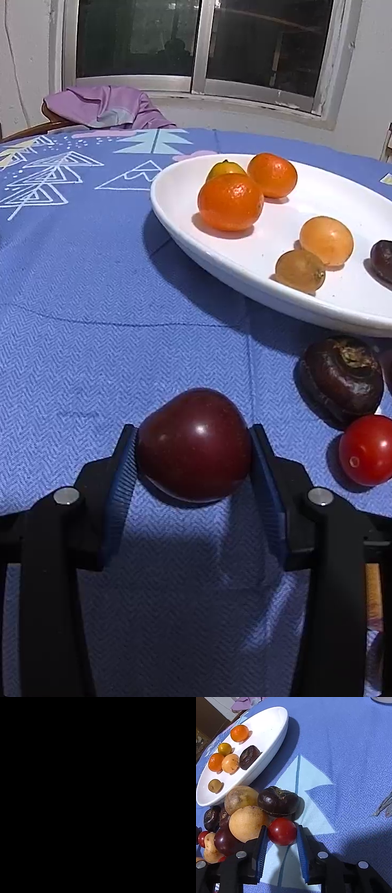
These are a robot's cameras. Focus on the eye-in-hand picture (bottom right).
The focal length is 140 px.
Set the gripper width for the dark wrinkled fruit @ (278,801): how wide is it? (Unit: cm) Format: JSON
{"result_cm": 2.7}
